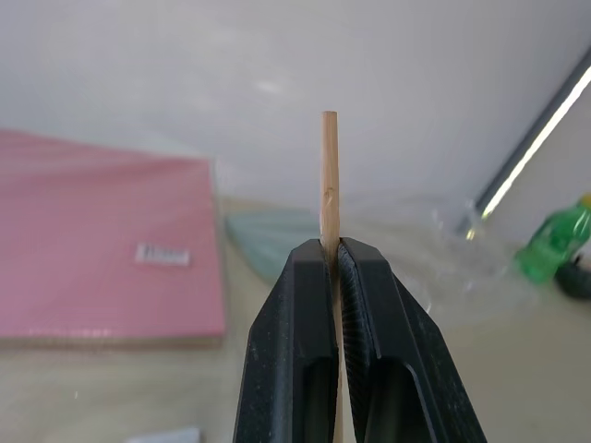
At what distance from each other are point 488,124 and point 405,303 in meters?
0.836

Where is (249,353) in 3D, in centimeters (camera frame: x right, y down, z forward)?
(-0.8, 2.3, 6.3)

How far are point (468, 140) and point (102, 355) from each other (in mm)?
780

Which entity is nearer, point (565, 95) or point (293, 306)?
point (293, 306)

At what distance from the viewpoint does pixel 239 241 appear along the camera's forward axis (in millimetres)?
443

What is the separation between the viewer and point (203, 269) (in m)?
0.376

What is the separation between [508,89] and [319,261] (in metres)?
0.845

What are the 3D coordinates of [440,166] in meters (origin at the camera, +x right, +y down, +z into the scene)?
(0.320, -0.121, 0.809)

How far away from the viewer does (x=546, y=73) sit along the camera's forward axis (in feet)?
2.455

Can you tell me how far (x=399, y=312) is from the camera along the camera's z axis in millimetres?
66

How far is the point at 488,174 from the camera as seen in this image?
856mm

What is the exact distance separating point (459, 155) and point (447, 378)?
834 millimetres

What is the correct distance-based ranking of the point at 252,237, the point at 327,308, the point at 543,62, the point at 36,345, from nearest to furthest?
1. the point at 327,308
2. the point at 36,345
3. the point at 252,237
4. the point at 543,62

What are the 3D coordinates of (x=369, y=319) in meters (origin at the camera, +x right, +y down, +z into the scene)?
(0.013, 0.018, 0.065)

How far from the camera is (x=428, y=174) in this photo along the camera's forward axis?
2.664ft

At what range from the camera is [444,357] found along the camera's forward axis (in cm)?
6.1

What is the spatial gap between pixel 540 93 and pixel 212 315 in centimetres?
81.6

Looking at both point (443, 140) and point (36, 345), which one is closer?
point (36, 345)

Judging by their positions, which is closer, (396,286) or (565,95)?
(396,286)

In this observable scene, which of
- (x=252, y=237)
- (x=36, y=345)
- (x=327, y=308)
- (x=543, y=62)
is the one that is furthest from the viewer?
(x=543, y=62)

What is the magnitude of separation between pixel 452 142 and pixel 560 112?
24.4 centimetres

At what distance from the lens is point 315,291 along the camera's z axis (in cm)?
6.9

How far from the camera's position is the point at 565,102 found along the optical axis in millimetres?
773
